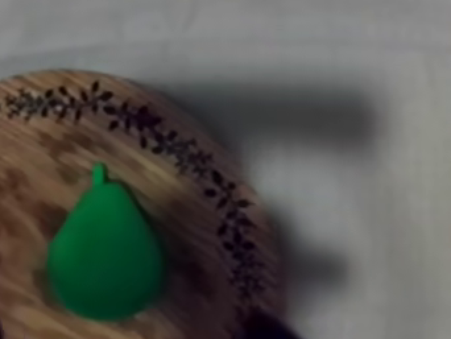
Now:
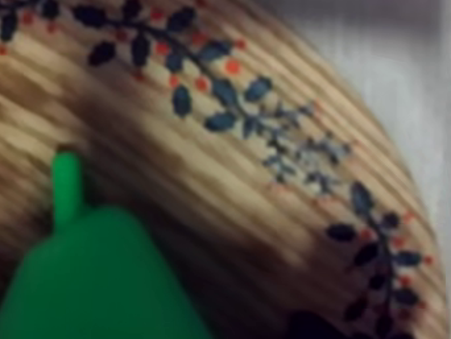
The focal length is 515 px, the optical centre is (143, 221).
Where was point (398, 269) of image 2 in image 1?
[239, 209]
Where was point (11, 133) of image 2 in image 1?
[78, 159]
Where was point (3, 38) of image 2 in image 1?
[76, 119]
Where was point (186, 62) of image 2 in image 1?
[144, 127]
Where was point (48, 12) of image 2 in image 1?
[93, 108]
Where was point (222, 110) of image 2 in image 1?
[158, 144]
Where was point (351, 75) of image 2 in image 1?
[217, 129]
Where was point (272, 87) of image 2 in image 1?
[176, 134]
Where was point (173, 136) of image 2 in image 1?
[140, 157]
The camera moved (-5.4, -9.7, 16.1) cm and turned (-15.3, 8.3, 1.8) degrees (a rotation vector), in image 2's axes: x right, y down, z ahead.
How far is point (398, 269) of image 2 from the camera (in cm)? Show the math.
In image 1: (239, 209)
Lens distortion: too large to triangulate
Depth by eye ≈ 12.0 cm
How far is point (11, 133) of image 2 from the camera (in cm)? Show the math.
In image 1: (78, 159)
Lens distortion: too large to triangulate
Depth by eye ≈ 13.0 cm
